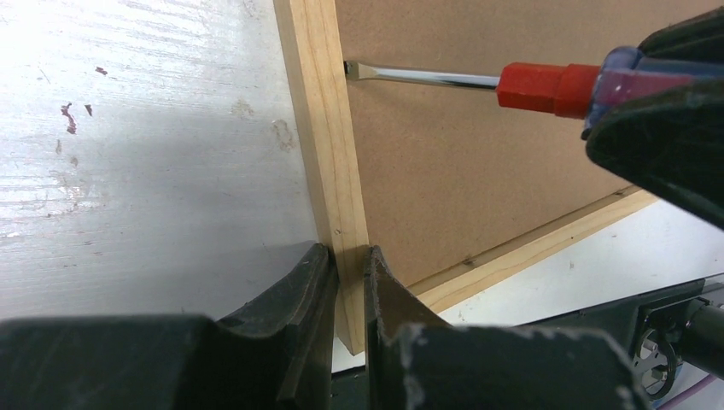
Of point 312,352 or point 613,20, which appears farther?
point 613,20

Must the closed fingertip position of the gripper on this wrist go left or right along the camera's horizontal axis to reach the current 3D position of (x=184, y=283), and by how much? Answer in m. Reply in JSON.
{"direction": "left", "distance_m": 0.057}

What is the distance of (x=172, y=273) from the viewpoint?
0.421ft

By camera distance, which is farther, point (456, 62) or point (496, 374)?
point (456, 62)

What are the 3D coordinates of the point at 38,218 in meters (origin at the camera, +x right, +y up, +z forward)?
(-0.094, -0.002, 0.106)

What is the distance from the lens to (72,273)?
0.114 meters

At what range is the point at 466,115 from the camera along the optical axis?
0.561 feet

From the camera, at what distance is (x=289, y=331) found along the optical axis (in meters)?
0.065

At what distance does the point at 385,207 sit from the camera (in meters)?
0.162

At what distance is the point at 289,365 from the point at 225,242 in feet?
0.270

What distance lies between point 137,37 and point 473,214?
0.158m

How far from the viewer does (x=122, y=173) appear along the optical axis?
0.113 metres

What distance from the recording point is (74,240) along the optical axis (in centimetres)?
11.2

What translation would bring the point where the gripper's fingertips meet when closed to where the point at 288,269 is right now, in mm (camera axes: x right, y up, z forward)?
(-24, -7, 0)

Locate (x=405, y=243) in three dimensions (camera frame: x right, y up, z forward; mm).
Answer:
(21, -16, 173)

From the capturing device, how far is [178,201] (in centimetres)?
12.3

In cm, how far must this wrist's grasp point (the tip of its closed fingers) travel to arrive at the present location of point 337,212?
1.9

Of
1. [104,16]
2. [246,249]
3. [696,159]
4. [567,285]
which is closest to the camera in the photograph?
[696,159]

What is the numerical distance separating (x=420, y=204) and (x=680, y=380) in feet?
1.456

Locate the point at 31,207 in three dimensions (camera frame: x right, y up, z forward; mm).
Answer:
(-94, 1, 105)

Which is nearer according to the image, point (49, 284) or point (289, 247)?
point (49, 284)

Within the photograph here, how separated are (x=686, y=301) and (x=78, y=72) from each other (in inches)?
19.01

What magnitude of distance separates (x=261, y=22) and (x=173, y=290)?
9.7cm

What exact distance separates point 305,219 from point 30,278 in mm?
87

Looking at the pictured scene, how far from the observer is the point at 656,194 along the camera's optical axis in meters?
0.075

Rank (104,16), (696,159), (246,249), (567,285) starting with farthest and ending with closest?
(567,285), (246,249), (104,16), (696,159)

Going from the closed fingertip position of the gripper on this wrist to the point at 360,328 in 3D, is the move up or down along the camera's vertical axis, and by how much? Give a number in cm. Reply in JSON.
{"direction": "down", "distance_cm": 3.4}
